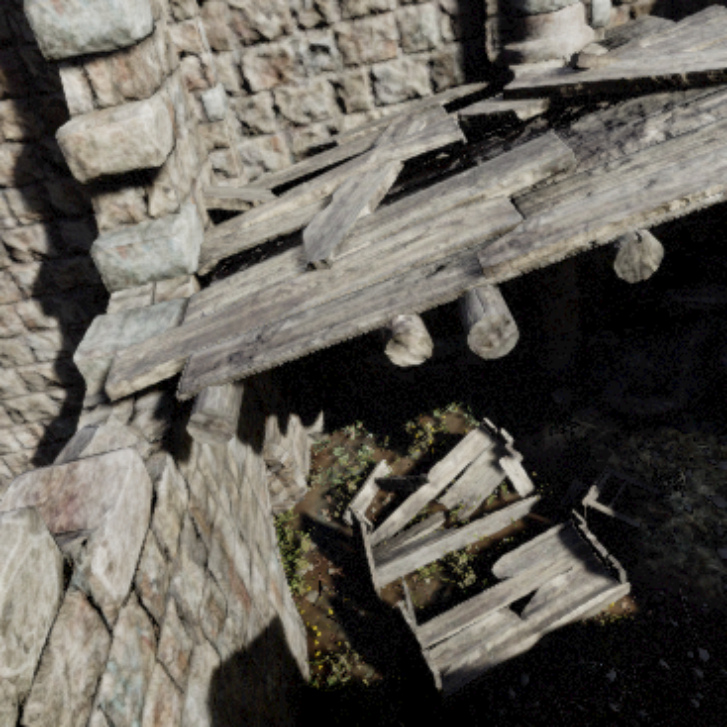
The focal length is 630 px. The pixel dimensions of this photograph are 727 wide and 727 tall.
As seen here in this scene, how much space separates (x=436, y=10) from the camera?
6703mm

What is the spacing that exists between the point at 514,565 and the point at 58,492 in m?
4.90

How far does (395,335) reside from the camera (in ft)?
12.4

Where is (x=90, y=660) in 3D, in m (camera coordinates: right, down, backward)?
(-1.29, 1.41, -3.17)

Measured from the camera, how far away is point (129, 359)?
15.9ft

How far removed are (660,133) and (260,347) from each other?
3221mm

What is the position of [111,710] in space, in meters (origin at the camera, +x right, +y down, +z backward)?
(-1.22, 1.70, -3.27)

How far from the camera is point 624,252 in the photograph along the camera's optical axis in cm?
360

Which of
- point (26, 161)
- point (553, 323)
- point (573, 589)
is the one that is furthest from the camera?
point (553, 323)

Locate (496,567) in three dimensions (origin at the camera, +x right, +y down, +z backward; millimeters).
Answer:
(1486, 2231, -7007)

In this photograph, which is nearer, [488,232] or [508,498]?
[488,232]

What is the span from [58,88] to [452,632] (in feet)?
23.7

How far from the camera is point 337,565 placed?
802 cm

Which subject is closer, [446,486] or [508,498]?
[508,498]

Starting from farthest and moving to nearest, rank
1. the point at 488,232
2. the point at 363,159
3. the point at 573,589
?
1. the point at 573,589
2. the point at 363,159
3. the point at 488,232

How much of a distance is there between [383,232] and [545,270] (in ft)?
13.1

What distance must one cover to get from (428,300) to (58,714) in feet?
8.95

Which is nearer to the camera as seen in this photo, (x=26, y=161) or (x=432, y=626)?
(x=432, y=626)

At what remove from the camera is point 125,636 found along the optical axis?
355 centimetres

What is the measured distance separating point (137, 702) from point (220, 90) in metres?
5.87

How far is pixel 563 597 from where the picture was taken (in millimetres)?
6604

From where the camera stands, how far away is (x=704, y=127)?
421 centimetres

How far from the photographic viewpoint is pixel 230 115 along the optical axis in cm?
725
